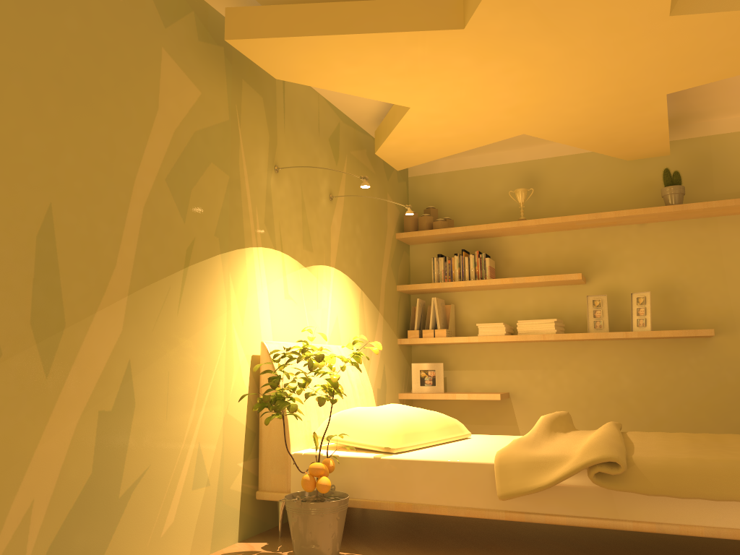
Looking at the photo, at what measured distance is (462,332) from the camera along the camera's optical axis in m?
4.88

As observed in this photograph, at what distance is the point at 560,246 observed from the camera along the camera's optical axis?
4660mm

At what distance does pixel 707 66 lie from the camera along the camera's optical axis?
9.93 feet

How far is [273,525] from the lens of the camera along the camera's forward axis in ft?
10.2

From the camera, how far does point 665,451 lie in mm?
2486

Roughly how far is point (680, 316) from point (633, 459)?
230 centimetres

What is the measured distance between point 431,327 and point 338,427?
6.06 ft

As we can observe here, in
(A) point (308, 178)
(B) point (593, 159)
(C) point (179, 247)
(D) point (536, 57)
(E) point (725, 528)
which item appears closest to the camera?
(E) point (725, 528)

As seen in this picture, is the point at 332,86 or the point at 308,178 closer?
the point at 332,86

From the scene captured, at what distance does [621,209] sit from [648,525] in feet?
9.02

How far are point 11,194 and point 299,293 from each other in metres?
1.73

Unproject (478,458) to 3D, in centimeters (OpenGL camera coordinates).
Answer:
(44, -74, -263)

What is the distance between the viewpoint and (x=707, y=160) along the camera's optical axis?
434 cm

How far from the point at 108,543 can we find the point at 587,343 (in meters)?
3.38

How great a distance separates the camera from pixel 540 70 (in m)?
3.05

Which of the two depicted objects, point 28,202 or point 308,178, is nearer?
point 28,202

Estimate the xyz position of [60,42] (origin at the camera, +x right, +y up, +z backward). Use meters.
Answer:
(-1.03, 0.78, -2.14)

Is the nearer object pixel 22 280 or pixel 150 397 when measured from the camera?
pixel 22 280

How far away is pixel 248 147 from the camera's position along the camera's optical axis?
3126mm

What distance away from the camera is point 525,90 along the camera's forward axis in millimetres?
3273

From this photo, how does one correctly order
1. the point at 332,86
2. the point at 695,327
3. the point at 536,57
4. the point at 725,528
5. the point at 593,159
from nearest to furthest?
the point at 725,528
the point at 536,57
the point at 332,86
the point at 695,327
the point at 593,159

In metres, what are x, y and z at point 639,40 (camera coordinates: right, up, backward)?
(1.17, 1.03, -2.78)

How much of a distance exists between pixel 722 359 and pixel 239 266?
3172 millimetres
